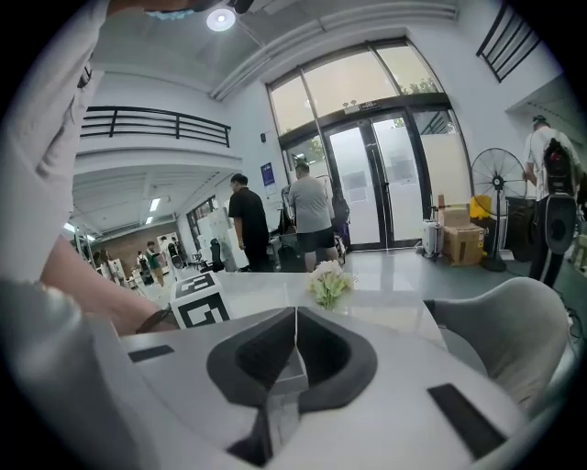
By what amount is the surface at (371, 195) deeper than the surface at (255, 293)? 1.7 metres.
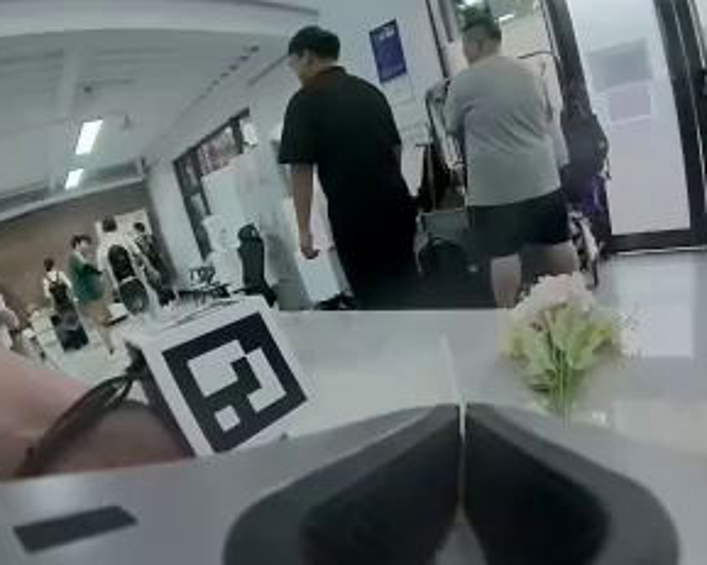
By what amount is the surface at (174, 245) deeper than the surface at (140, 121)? 1.6 metres.
